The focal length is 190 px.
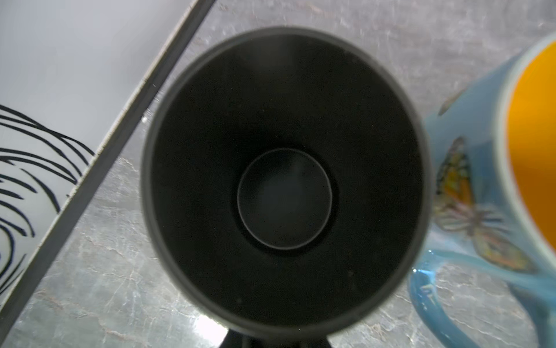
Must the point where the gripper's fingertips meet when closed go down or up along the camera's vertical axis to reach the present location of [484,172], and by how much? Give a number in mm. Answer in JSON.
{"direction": "up", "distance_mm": 51}

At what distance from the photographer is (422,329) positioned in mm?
155

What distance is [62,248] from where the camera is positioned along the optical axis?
0.177 m

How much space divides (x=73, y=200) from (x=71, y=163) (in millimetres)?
37

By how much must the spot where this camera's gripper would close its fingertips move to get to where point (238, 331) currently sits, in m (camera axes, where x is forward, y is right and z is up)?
(-0.037, -0.011, 0.007)

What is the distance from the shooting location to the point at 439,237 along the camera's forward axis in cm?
9.0

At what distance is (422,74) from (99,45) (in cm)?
31.4

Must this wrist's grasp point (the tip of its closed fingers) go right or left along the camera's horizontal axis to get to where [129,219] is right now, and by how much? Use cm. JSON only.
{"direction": "left", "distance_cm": 13.5}

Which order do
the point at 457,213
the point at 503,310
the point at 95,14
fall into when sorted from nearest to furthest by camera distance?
the point at 457,213 < the point at 503,310 < the point at 95,14

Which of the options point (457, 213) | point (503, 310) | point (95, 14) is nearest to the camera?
point (457, 213)

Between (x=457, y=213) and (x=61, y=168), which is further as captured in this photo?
(x=61, y=168)

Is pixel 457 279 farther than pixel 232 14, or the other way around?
pixel 232 14

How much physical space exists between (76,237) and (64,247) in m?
0.013

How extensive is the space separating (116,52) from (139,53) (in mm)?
21

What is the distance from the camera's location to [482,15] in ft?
0.621

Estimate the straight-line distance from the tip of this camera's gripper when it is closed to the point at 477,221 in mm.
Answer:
83

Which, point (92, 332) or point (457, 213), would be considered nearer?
point (457, 213)

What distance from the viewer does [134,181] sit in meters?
0.183

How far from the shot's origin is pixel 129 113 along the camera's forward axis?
0.198 meters

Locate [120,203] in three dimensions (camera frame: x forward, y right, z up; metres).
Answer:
(0.180, -0.145, -0.024)

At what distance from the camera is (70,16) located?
166mm

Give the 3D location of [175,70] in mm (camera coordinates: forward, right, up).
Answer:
(196, -102, 100)

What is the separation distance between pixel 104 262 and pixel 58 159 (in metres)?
0.112

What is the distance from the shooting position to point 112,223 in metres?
0.177

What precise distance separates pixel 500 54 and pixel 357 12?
0.452 feet

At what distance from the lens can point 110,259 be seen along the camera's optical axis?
0.173 metres

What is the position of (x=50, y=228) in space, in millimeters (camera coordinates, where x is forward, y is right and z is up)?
(183, -213, -46)
